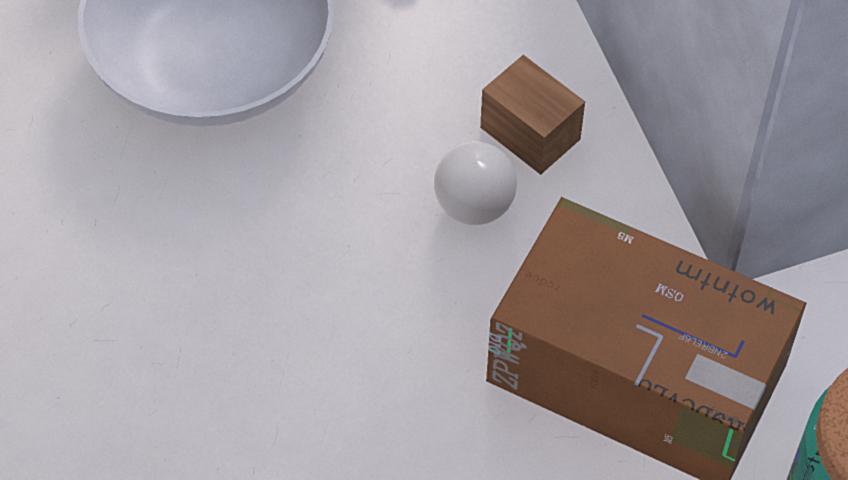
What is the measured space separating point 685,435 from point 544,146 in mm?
182

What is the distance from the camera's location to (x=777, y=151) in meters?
0.946

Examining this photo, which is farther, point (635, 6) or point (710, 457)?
point (635, 6)

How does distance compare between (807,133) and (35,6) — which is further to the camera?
(35,6)

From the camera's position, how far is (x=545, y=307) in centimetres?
96.4

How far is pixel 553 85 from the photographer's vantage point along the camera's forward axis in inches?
42.05

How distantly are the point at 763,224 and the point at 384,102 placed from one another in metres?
0.224

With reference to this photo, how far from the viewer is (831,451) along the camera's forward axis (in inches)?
34.69

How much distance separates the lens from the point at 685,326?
0.959m

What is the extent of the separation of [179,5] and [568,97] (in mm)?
228

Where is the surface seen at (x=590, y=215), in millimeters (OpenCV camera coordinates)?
(81, -12, 991)

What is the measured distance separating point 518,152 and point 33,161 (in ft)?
0.841

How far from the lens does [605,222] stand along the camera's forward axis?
0.989m

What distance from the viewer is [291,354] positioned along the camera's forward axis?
1.023 m

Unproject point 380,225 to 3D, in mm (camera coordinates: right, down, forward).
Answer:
(-23, -8, 1063)

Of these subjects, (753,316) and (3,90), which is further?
(3,90)

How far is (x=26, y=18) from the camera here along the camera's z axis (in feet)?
3.718
